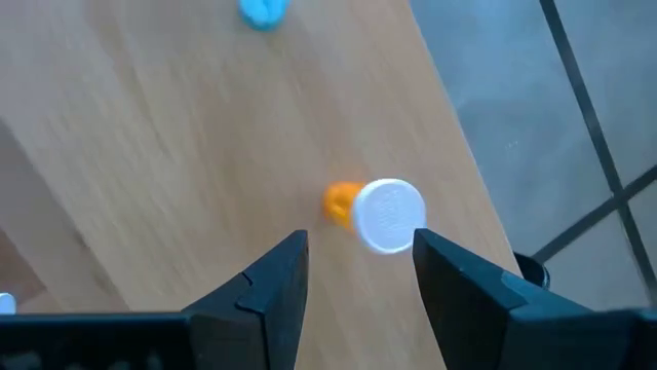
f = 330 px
The white cap near (x=388, y=211) lies roughly 1.4 cm from the fingertips.
